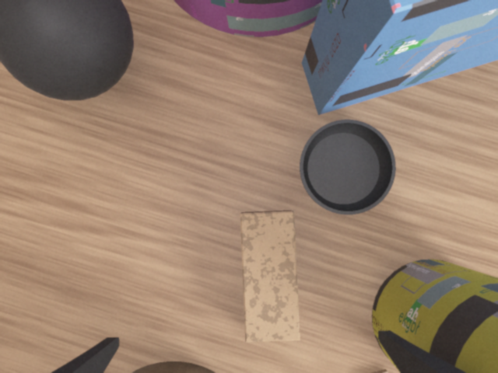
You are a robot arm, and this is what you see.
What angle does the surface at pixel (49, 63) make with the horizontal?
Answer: Approx. 50 degrees
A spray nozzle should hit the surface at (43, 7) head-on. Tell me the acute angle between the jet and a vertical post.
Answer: Approx. 10 degrees
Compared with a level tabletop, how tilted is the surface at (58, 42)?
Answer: Approx. 37 degrees
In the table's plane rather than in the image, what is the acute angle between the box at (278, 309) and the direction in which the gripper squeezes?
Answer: Approx. 89 degrees
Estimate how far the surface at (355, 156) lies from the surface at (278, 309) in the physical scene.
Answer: Approx. 10 cm
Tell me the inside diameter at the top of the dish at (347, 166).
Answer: Approx. 5 cm
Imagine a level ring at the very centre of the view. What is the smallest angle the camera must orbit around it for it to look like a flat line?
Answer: Approx. 88 degrees
